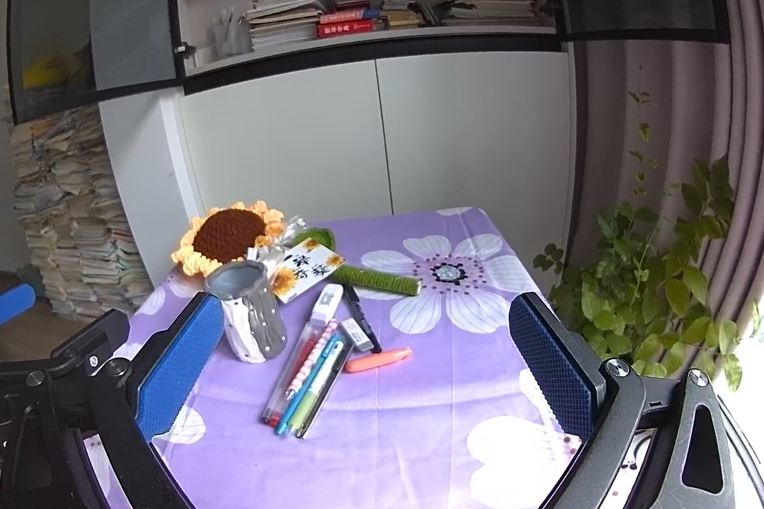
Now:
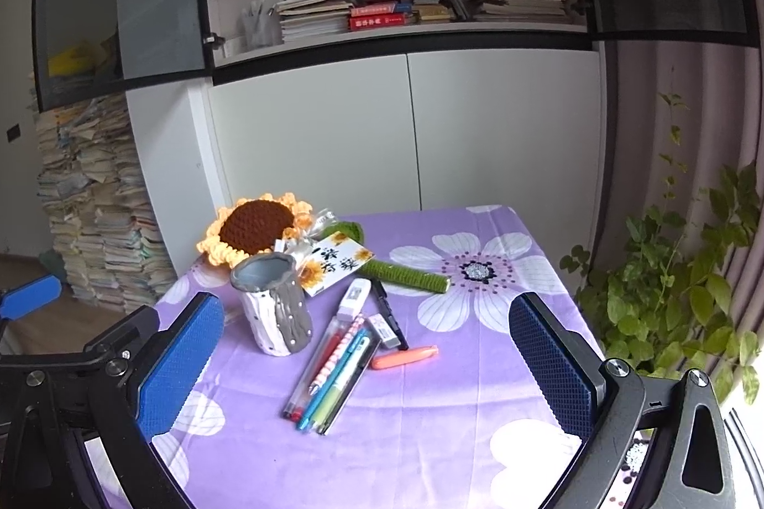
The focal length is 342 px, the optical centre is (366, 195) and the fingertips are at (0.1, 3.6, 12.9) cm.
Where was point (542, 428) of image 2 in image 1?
[518, 424]
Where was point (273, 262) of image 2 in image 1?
[246, 270]
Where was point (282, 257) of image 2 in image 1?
[254, 265]
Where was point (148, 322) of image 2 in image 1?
[118, 327]
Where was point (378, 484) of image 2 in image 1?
[359, 485]
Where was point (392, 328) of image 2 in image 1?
[365, 331]
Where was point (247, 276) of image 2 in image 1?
[220, 285]
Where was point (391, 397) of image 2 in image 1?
[366, 399]
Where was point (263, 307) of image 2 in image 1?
[237, 315]
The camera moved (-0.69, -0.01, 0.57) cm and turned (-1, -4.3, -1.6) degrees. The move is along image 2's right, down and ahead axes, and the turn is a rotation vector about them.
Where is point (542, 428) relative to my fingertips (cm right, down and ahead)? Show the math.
Same point in image 1: (518, 424)
Lens distortion: too large to triangulate
Depth ≈ 20.9 cm
Right of the camera ≈ 14.8 cm
Down from the camera ≈ 19.6 cm
Offset = (right, down, depth) - fingertips = (14.8, 19.6, 20.9) - (0.1, 3.6, 12.9) = (14.7, 16.0, 8.0) cm
Between the fingers? no
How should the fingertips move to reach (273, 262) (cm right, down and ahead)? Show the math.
Same point in image 1: (246, 270)
Lens distortion: small
Corrected for the turn = (246, 270) rotated by (1, 4.3, 1.6) degrees = (273, 259)
Parallax in y = 259 - 262 = -3 px, too small to triangulate
Depth ≈ 36.4 cm
Right of the camera ≈ -10.3 cm
Down from the camera ≈ 7.5 cm
Offset = (right, down, depth) - fingertips = (-10.3, 7.5, 36.4) - (0.1, 3.6, 12.9) = (-10.4, 3.9, 23.5) cm
Between the fingers? no
